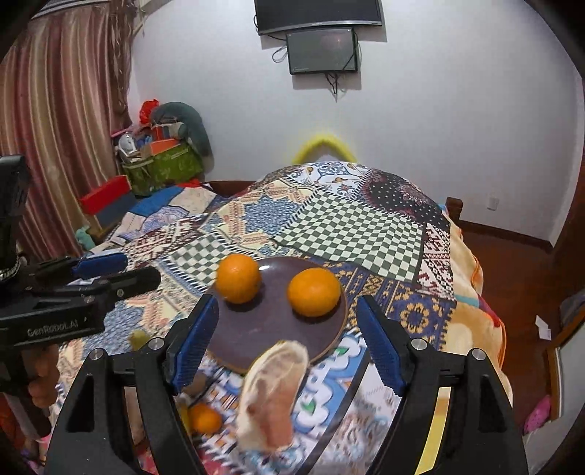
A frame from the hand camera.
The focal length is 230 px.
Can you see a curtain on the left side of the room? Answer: Yes, there is a curtain hanging on the left side of the room.
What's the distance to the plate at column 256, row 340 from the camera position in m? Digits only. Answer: 0.250
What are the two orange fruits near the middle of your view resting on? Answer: The two orange fruits are resting on a dark round plate.
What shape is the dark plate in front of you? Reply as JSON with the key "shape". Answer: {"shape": "round"}
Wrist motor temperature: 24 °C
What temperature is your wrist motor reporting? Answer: My wrist motor is reporting 24 °C.
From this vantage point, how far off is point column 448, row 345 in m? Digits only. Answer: 0.212
